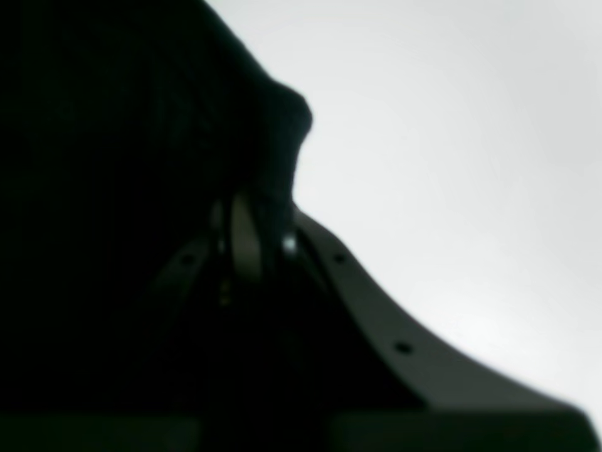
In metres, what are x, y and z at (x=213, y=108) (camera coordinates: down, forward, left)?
(-0.047, 0.135, 0.035)

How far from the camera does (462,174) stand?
0.14 metres

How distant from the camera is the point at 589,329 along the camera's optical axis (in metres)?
0.13

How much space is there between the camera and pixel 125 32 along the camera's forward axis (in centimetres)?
14.1

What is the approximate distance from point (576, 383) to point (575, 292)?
32mm

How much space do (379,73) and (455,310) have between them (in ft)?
0.33

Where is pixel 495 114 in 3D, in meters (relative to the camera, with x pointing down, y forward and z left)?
(-0.045, 0.147, -0.077)

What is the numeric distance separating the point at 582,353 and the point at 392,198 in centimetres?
8.6

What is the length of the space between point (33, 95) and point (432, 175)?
0.576 feet

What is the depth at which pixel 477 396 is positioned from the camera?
4.9cm

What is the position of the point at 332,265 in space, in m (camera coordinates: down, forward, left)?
(0.009, 0.077, -0.007)

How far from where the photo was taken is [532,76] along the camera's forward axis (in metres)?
0.15

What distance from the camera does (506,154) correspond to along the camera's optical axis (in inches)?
5.69

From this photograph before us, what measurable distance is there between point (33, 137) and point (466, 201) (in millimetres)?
187

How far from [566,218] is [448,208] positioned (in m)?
0.04

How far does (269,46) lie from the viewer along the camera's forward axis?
6.16 inches

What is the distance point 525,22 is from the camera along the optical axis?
0.496 feet

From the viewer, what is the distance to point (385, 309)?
66 millimetres
